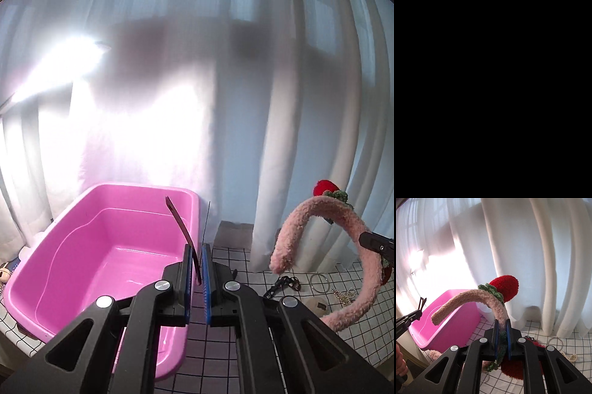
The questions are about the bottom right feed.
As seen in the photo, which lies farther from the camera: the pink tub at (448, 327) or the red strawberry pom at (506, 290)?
pink tub
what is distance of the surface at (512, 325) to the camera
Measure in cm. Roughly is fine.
39
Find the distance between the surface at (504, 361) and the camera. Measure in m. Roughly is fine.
0.09
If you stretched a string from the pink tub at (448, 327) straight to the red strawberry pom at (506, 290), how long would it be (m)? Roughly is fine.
0.27
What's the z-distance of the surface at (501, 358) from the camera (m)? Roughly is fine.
0.08
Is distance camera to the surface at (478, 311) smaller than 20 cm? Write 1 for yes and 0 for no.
0
